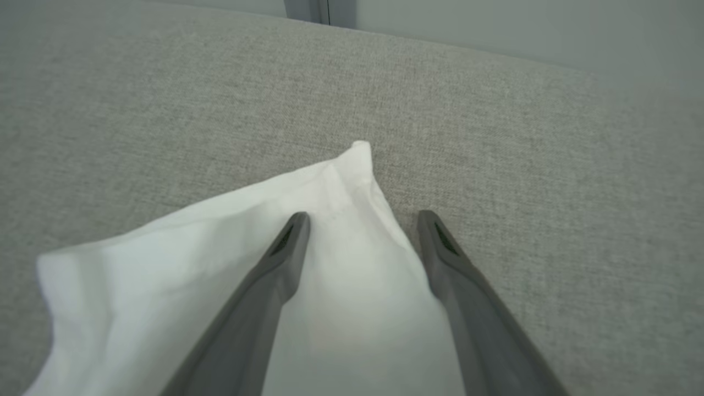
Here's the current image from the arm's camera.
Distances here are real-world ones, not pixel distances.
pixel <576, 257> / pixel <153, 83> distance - 21.2cm.
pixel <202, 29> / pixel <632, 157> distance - 24.6cm.
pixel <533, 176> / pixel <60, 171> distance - 21.2cm.
